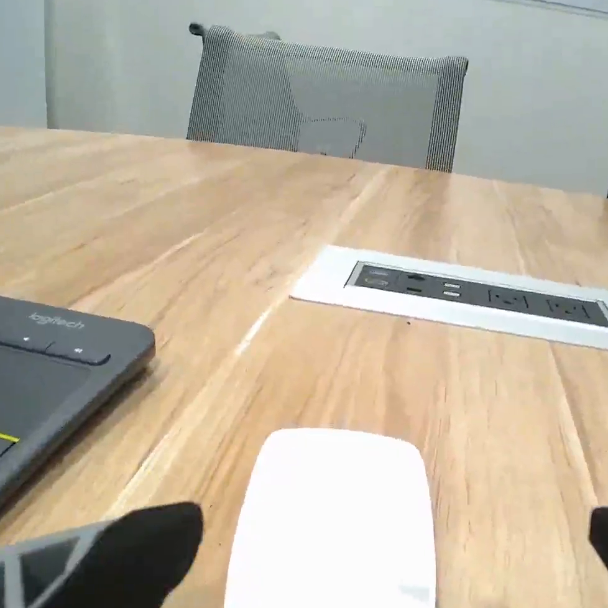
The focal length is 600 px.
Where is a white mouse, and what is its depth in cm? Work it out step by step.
Position in the image: (333, 547)
Edge pixels: (230, 555), (434, 568)
Span in pixels = √((434 − 230)² + (568 − 555)²) = 204 px
Physical span ≈ 6.1 cm
Depth = focal length × physical span / span in pixels = 600 × 6.1 / 204 = 17.9 cm
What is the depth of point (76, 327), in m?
0.260
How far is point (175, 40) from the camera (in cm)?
252.8
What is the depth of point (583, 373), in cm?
33.2
